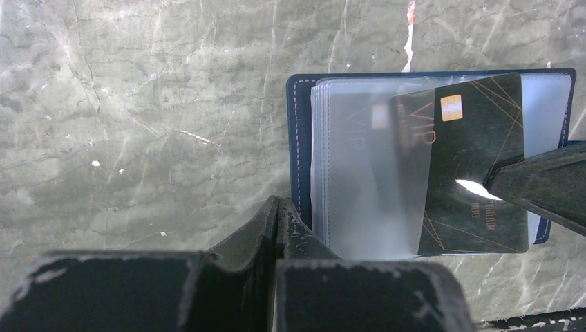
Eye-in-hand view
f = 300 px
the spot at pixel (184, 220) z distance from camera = 14.7 centimetres
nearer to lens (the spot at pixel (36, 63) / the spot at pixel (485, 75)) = The spot at pixel (36, 63)
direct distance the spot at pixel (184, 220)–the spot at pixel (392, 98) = 11.6 centimetres
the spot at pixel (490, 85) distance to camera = 13.1 centimetres
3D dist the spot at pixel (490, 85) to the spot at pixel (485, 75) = 2.3 centimetres
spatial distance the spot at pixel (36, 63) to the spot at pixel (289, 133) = 10.9 centimetres
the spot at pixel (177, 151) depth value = 13.9 centimetres
